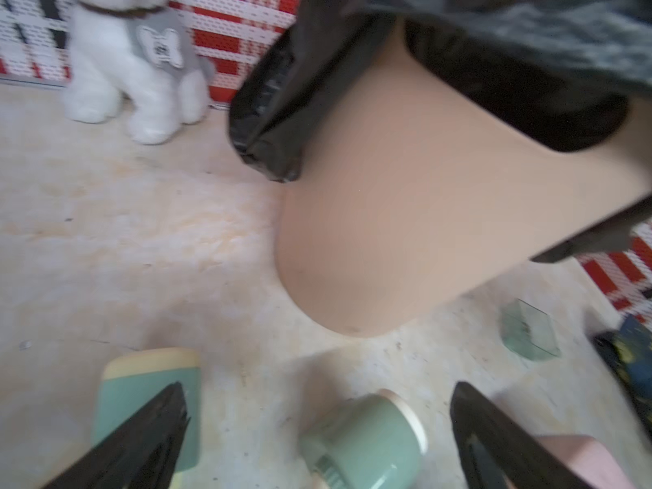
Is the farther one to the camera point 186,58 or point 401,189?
point 186,58

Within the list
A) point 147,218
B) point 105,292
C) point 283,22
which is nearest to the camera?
point 105,292

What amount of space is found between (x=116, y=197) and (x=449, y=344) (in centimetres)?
42.0

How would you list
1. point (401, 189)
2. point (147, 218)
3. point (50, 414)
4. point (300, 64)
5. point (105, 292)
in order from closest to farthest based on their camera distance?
point (300, 64), point (401, 189), point (50, 414), point (105, 292), point (147, 218)

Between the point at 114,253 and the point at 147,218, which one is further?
the point at 147,218

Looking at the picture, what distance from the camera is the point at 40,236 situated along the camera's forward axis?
0.251 m

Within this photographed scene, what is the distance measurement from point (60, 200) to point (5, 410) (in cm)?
18.3

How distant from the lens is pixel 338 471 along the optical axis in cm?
17.0

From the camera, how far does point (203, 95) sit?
374 mm

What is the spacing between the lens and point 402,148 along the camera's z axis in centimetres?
12.5

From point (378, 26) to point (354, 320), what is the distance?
0.219m

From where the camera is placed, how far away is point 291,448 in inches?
9.17

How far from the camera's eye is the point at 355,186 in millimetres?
155

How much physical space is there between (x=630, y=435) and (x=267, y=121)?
0.553 metres

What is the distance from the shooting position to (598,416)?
1.190 feet

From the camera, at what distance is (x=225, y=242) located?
1.025 ft

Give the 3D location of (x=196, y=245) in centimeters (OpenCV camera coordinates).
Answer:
(-14.4, 0.1, 29.8)

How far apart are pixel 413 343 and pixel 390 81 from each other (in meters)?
0.285

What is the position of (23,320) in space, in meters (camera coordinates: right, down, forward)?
(-0.247, 0.058, 0.215)

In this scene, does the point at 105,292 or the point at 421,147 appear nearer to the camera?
the point at 421,147

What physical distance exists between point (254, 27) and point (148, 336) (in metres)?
0.422

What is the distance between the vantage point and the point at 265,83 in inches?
7.75

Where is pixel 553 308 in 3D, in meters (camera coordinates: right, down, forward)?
(0.359, 0.095, 0.448)
